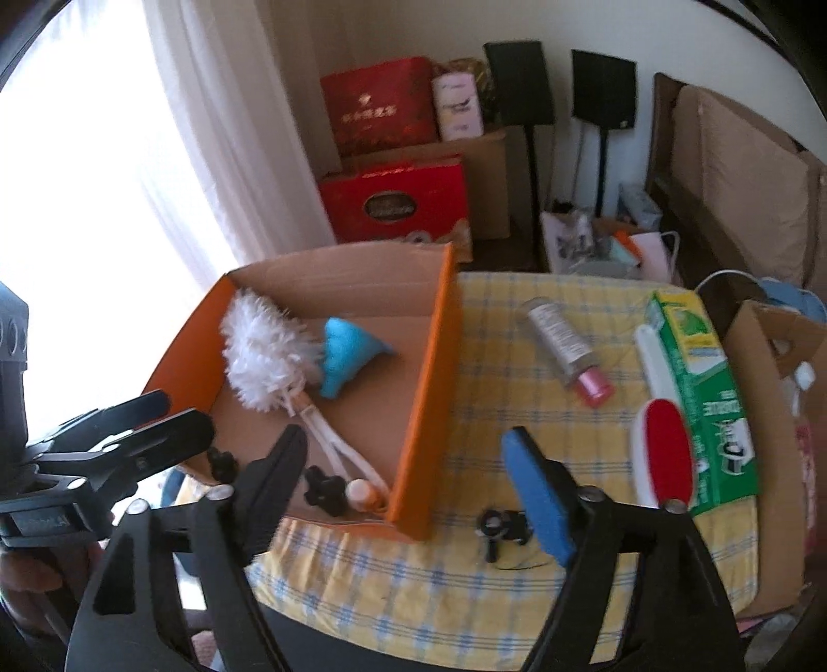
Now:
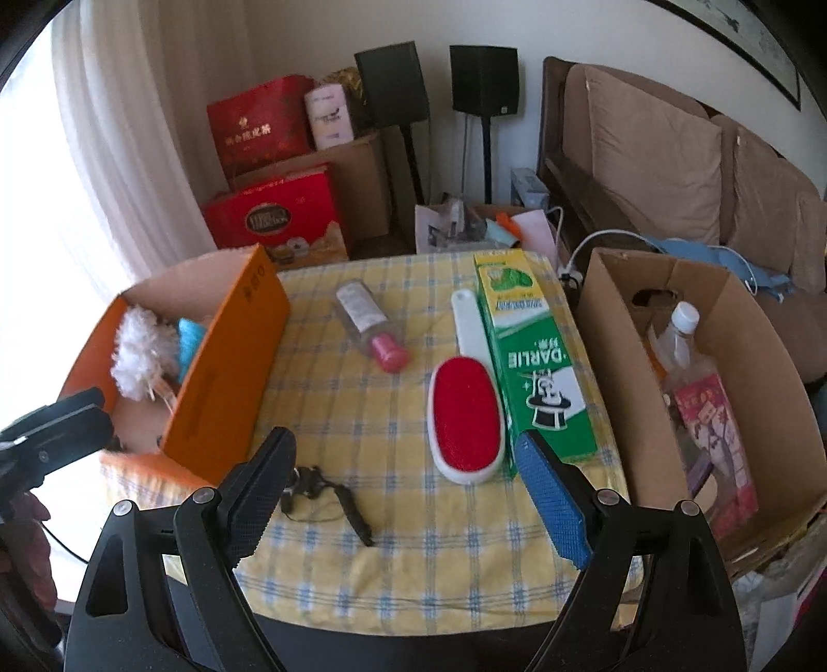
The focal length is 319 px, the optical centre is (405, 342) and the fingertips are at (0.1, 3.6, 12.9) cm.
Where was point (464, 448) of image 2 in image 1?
[672, 491]
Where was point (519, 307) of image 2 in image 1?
[703, 354]
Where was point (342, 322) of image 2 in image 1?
[534, 345]
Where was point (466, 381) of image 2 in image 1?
[672, 425]
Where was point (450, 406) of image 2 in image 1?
[661, 450]
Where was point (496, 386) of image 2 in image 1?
[688, 431]
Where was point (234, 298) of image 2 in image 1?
[442, 310]
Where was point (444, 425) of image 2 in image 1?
[657, 468]
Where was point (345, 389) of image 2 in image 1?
[547, 423]
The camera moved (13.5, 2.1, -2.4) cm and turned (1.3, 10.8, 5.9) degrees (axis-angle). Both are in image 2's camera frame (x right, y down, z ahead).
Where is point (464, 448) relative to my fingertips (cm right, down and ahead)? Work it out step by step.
In image 1: (672, 491)
Lens distortion: too large to triangulate
Depth ~ 21.1 cm
Right of the camera ~ 4.1 cm
Down from the camera ~ 7.4 cm
Offset = (right, down, depth) - fingertips = (4.1, 7.4, 21.1) - (0.1, 3.6, 12.9) = (4.0, 3.8, 8.2) cm
Is that point where the fingertips would close? no
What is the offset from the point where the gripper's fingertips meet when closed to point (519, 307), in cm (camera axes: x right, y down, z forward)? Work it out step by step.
In image 1: (703, 354)
Lens distortion: too large to triangulate
Depth ~ 27.0 cm
Right of the camera ~ 10.2 cm
Down from the camera ~ -3.1 cm
Offset = (right, down, depth) - fingertips = (10.2, -3.1, 27.0) - (0.1, 3.6, 12.9) = (10.1, -6.7, 14.1) cm
Is that point where the fingertips would close? no
